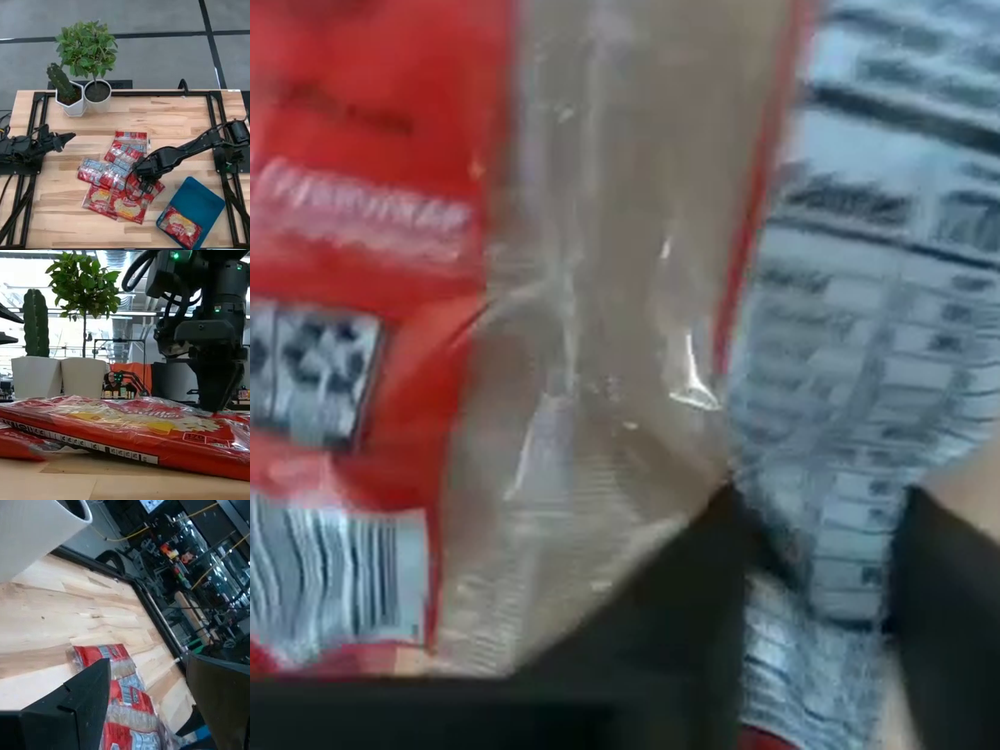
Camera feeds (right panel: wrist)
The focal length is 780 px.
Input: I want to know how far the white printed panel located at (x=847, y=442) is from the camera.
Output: 8.8 centimeters
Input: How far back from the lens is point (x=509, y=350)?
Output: 9.7 centimeters
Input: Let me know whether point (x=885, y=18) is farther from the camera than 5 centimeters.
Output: yep
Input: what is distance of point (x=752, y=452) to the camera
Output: 9.1 centimeters
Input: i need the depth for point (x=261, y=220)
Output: 8.8 centimeters
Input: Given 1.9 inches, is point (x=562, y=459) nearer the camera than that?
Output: nope
